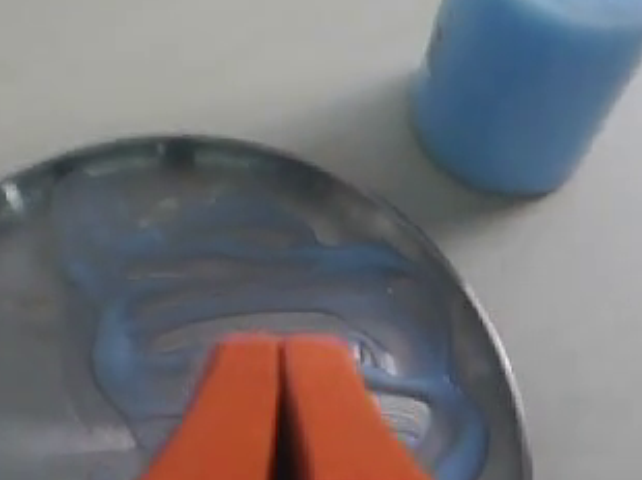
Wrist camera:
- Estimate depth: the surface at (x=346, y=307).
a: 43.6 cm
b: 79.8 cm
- a: 43.6 cm
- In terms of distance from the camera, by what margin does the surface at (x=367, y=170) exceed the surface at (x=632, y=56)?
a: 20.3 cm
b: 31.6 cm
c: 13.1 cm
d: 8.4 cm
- d: 8.4 cm
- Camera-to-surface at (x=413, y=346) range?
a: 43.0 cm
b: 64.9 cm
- a: 43.0 cm
